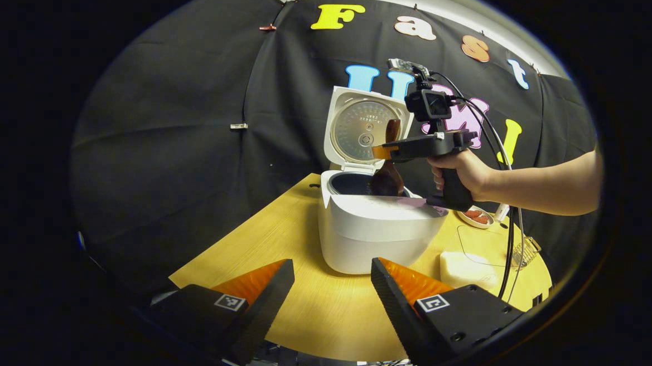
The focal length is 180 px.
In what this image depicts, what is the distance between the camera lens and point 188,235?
2.061ft

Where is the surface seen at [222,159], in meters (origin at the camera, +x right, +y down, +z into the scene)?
(-0.507, -0.130, 0.765)

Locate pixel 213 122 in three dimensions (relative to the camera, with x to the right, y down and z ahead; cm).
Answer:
(-50.7, -30.5, 64.3)

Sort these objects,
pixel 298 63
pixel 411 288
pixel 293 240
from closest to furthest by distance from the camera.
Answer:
pixel 411 288, pixel 293 240, pixel 298 63

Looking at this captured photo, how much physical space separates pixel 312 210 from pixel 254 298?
49.8 centimetres

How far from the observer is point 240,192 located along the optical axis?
0.933 metres

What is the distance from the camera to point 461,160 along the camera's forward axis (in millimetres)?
193

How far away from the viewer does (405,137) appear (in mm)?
474

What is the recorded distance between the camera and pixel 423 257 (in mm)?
382

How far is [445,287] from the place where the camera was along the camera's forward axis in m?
0.075

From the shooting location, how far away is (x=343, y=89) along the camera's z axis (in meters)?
0.394

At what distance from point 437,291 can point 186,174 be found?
0.841 m

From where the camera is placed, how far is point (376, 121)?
17.94 inches

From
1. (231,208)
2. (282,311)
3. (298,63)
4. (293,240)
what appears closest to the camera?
(282,311)

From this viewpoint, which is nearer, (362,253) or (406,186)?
(362,253)

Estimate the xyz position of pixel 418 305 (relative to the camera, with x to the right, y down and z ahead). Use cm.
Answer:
(4.7, 7.2, 6.2)

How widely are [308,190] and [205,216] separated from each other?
549 millimetres

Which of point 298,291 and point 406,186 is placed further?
point 406,186

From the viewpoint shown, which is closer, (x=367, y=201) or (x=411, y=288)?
(x=411, y=288)

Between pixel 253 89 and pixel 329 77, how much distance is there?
1.305ft

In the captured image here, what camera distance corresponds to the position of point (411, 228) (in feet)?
0.865

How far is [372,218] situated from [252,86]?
91.9 centimetres
